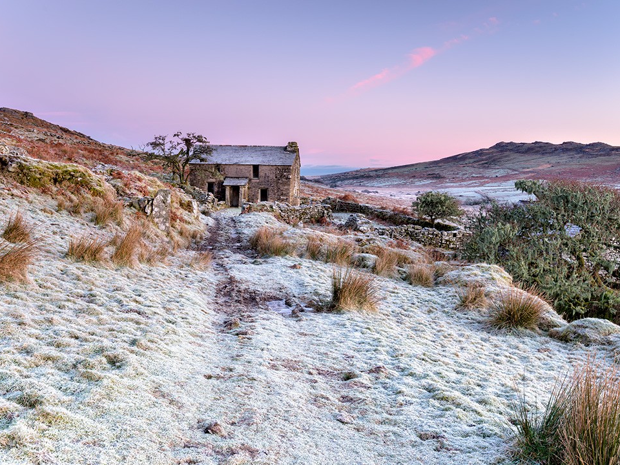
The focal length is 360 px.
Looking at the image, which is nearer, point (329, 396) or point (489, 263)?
point (329, 396)

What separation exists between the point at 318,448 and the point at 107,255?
19.4 ft

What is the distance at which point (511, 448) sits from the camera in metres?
2.75

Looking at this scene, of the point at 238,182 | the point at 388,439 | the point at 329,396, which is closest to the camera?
the point at 388,439

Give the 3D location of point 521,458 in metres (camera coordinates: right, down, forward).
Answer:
(1.56, 1.66, 2.64)

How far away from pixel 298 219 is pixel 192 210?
7.68m

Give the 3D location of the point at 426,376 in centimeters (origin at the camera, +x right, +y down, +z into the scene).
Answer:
(139, 172, 429)

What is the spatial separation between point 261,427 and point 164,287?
166 inches

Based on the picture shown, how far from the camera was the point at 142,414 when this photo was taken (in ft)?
9.25

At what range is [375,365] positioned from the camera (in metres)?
4.52

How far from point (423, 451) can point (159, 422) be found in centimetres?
210

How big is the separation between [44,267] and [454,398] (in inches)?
235

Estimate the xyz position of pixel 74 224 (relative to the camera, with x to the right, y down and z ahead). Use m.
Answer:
(-5.59, -0.19, 8.56)

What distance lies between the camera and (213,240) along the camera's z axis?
1327 cm

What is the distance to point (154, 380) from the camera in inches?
133

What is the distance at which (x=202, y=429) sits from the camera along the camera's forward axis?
112 inches

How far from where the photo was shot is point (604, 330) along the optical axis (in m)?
6.33

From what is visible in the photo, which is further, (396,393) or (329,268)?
(329,268)

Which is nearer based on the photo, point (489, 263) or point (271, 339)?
point (271, 339)

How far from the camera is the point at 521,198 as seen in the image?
39831 mm

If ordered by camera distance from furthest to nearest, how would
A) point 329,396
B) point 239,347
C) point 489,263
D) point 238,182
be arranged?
1. point 238,182
2. point 489,263
3. point 239,347
4. point 329,396

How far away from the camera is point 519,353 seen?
18.3ft

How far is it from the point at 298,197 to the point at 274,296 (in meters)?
31.4
